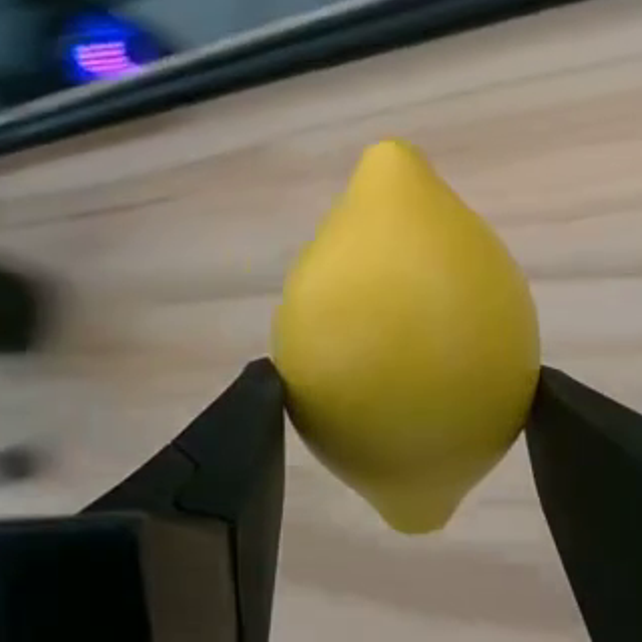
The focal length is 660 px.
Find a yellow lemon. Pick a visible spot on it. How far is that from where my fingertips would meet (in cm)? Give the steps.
Where the fingertips would meet: pixel (404, 398), depth ~ 10.9 cm
Yellow lemon: pixel (406, 332), depth ~ 9.2 cm
Ahead = object depth - fingertip depth = 9.2 - 10.9 = -1.7 cm
Right of the fingertips ~ -0.1 cm
Down from the fingertips ~ -1.2 cm
Total distance = sqrt(ahead**2 + right**2 + down**2) = sqrt((-1.7)**2 + (-0.1)**2 + (-1.2)**2) = 2.1 cm
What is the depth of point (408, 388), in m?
0.093
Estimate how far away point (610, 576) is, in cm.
8.1
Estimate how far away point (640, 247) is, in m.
0.268
